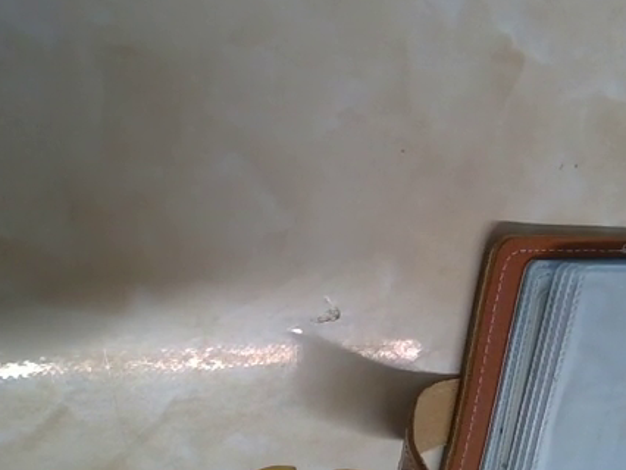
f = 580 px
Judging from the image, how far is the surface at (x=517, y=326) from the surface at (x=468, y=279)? 19 millimetres
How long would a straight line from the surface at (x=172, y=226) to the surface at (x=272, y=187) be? 23 millimetres
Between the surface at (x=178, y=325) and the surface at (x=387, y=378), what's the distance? 58 millimetres
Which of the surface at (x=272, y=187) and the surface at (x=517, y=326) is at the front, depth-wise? The surface at (x=272, y=187)
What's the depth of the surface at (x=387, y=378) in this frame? 151 millimetres
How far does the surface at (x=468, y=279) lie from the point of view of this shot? 151 millimetres
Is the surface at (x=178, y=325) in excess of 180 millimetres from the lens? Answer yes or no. No
